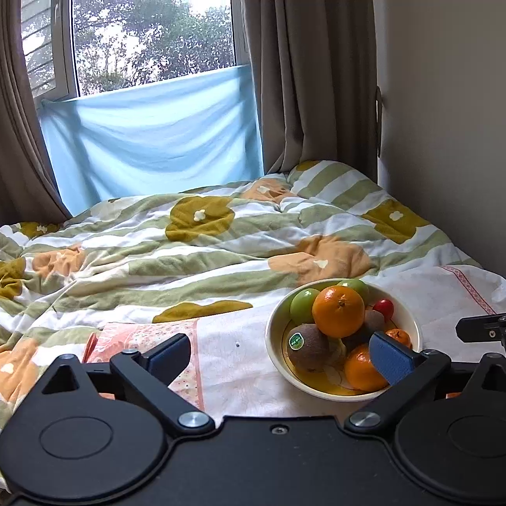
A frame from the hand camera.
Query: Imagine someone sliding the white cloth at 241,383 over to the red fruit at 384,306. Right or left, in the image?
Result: right
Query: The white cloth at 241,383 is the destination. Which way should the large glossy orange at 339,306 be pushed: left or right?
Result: left
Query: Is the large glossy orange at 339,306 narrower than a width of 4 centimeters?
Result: No
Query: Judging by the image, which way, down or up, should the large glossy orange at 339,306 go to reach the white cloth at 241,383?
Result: down
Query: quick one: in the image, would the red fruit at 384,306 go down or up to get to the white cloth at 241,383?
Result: down
